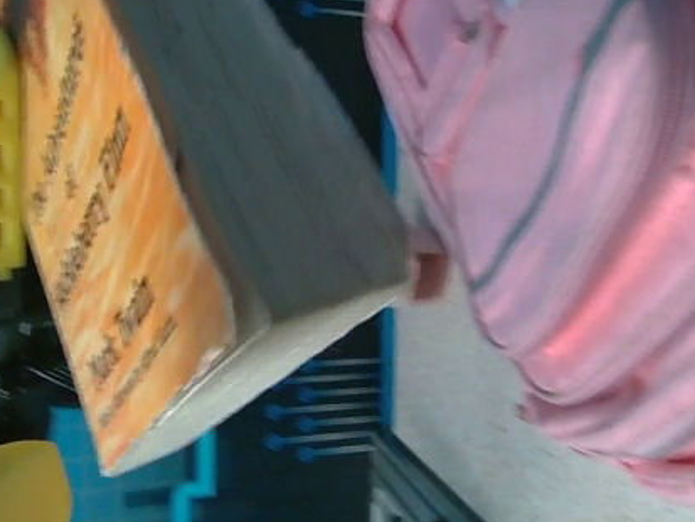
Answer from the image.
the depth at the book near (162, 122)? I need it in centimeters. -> 10
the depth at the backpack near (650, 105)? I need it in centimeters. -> 21
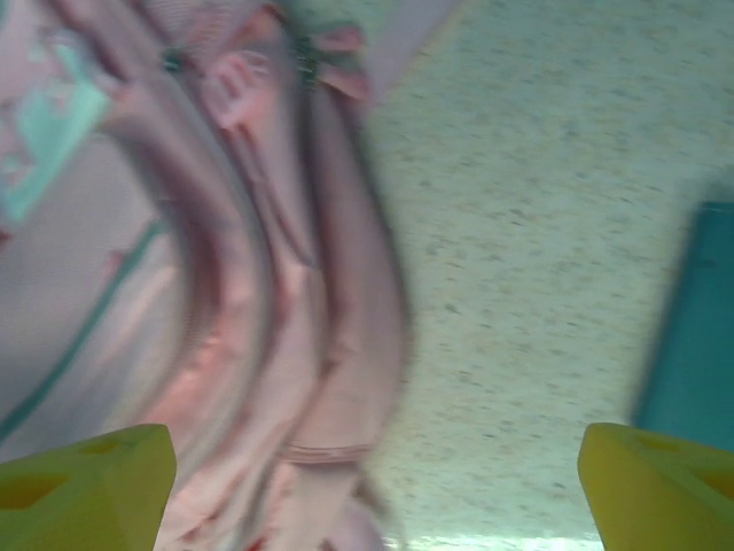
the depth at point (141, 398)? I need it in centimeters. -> 20
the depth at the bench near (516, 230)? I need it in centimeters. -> 22
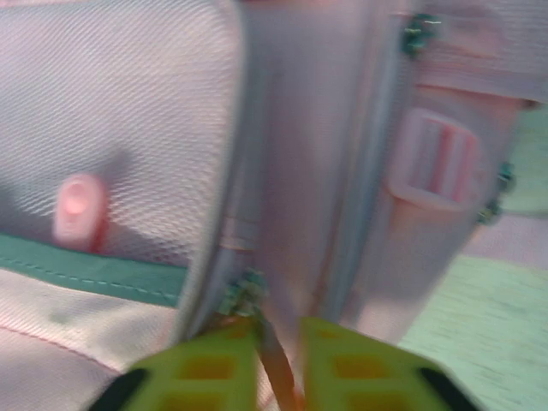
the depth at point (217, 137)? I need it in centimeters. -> 11
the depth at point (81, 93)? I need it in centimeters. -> 13
